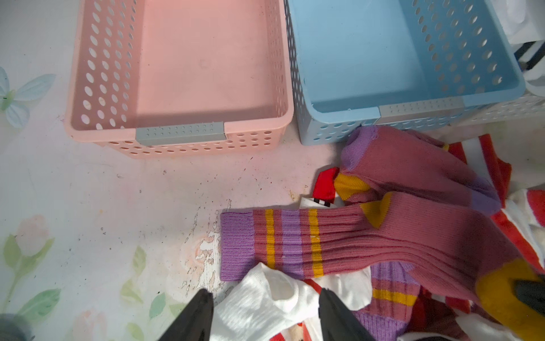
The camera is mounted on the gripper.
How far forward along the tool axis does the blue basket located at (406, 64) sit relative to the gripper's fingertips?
25.7 cm

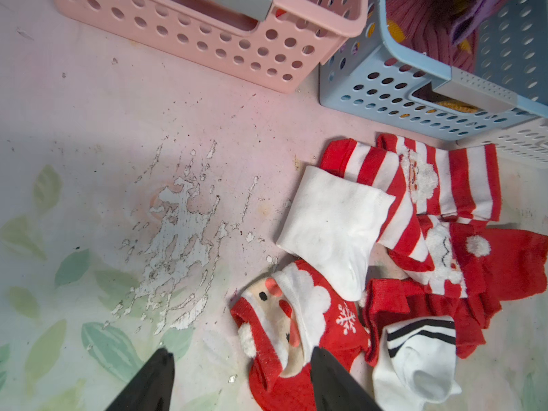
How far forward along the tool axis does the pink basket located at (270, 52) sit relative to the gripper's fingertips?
14.3 cm

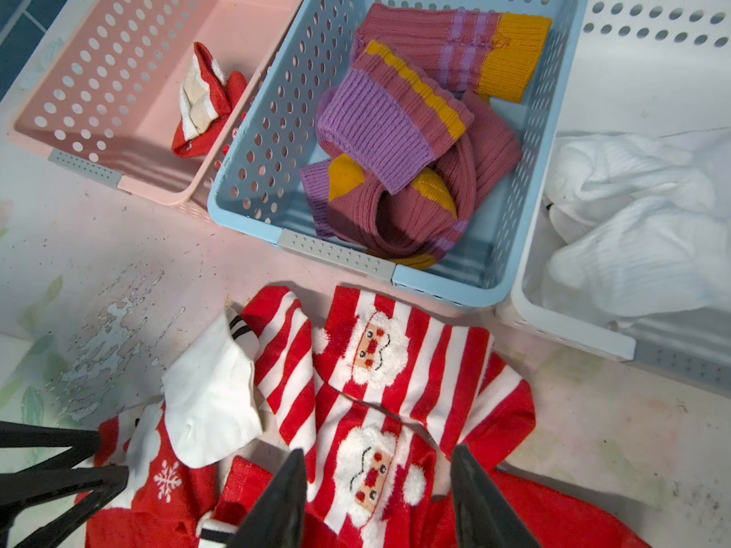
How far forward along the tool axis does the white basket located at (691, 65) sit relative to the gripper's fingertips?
27.2 cm

